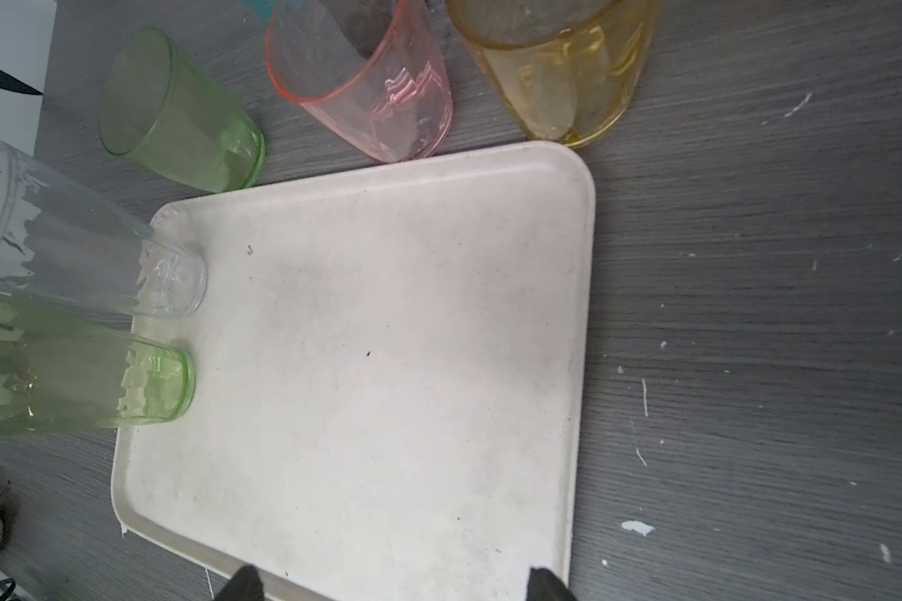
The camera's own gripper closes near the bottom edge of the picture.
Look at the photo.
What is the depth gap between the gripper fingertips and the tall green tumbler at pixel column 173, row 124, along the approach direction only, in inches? Roughly 9.3in ahead of the tips.
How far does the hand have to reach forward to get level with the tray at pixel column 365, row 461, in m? About 0.145m along the axis.
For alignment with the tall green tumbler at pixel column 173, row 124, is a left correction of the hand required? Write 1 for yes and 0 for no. 1
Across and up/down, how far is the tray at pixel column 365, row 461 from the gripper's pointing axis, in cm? It's 2.6cm left and 9.0cm down.
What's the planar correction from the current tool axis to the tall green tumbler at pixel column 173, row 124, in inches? Shift 5.9in left and 3.5in up.
